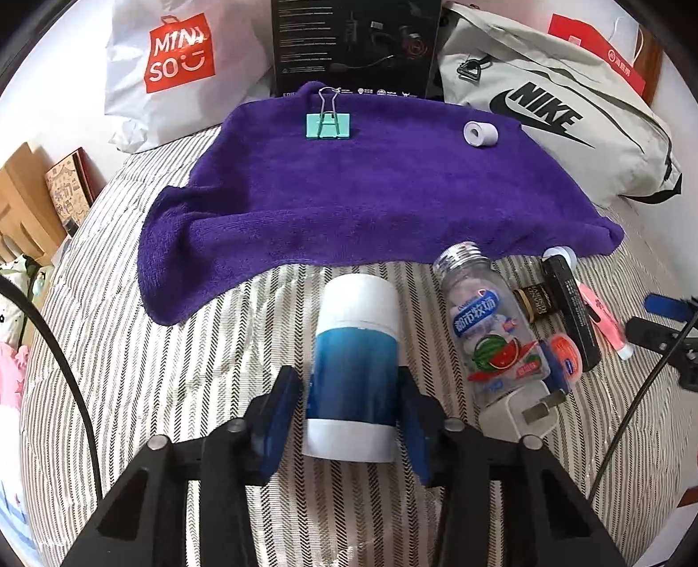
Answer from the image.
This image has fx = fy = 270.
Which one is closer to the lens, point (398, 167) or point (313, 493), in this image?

Out of point (398, 167) and point (313, 493), closest to the camera is point (313, 493).

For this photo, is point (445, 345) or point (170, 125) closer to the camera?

Depth-wise, of point (445, 345) and point (170, 125), the nearer is point (445, 345).

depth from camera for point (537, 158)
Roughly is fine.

The camera's distance to point (537, 158) comes out to 23 centimeters.

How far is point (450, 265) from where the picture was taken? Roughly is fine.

From the lens, point (450, 265) is about 14 centimeters away.

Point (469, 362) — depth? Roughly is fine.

Point (469, 362) appears at a camera distance of 11 centimeters.

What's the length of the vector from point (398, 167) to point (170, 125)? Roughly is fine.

Straight-line distance, point (398, 167) to point (170, 125): 28 centimeters.

